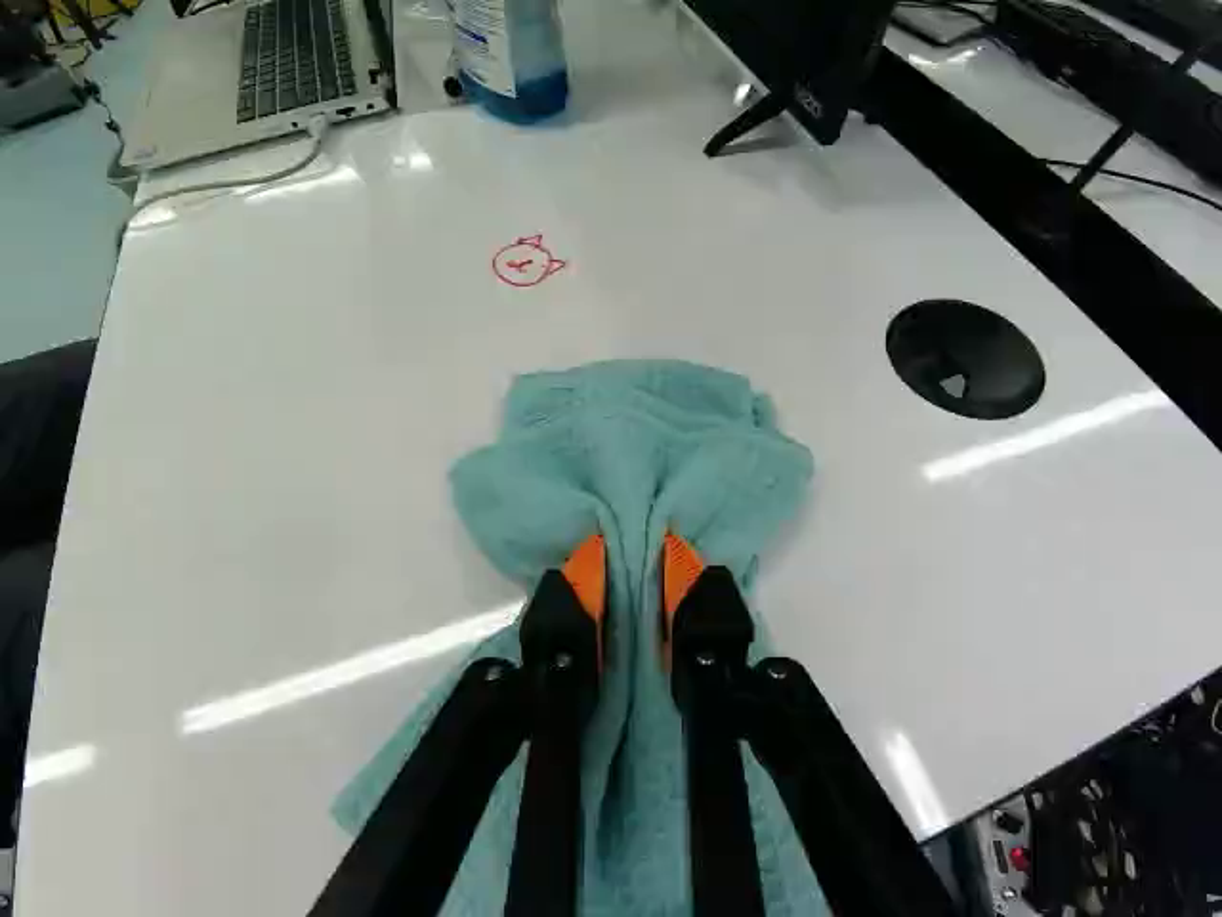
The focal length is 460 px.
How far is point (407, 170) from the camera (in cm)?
35.5
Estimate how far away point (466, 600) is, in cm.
20.8
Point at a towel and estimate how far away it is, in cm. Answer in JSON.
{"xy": [631, 447], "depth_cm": 21.6}
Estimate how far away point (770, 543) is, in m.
0.22
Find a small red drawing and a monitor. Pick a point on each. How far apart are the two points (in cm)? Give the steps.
Small red drawing: at (526, 264), depth ≈ 30.8 cm
Monitor: at (823, 67), depth ≈ 27.4 cm
Gap across the image ≈ 21.7 cm
Depth gap = 30.8 - 27.4 = 3.4 cm
Total distance = sqrt(gap across the image^2 + depth gap^2) = sqrt(21.7^2 + 3.4^2) = 22.0 cm
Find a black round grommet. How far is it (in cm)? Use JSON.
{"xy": [967, 358], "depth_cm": 26.6}
